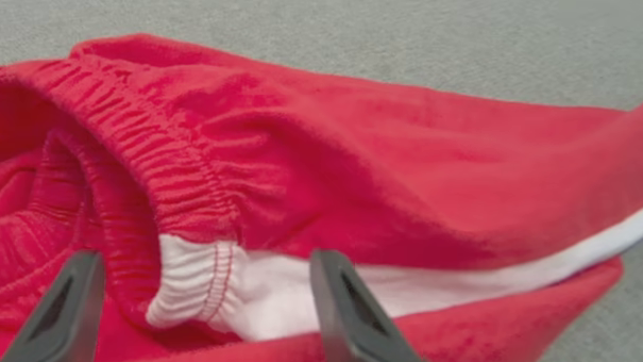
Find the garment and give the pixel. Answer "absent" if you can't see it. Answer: (285, 143)
